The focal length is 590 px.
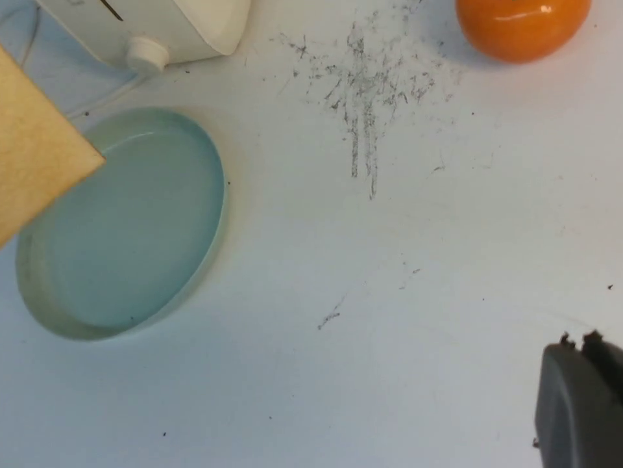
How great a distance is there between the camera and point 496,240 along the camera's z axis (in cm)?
35.0

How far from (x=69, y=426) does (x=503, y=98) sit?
377 millimetres

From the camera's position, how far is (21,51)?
637mm

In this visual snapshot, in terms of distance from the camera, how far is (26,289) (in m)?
0.467

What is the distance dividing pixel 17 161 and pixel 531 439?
313 millimetres

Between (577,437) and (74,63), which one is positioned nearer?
(577,437)

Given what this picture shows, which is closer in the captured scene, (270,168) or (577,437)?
(577,437)

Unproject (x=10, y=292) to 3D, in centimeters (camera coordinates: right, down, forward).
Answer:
(-24.9, 4.8, 50.7)

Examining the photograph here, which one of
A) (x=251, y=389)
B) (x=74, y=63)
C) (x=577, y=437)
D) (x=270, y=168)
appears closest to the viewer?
(x=577, y=437)

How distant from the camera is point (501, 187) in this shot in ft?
1.186

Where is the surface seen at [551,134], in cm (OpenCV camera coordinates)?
(15.0, -6.2, 36.1)

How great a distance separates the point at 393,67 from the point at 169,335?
25.2 centimetres

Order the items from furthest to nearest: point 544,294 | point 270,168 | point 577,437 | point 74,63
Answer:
1. point 74,63
2. point 270,168
3. point 544,294
4. point 577,437

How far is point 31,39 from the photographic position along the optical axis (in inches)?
25.18

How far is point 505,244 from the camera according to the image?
34.7cm

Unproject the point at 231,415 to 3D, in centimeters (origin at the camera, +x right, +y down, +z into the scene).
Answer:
(-5.1, 11.6, 37.9)

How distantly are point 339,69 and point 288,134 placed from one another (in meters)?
0.064

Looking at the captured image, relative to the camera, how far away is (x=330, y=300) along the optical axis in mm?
381

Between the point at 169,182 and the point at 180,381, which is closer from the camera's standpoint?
the point at 180,381

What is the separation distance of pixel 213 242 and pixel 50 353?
161mm

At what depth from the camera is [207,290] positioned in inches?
16.70

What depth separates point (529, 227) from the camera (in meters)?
0.345

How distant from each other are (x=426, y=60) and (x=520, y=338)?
0.212m
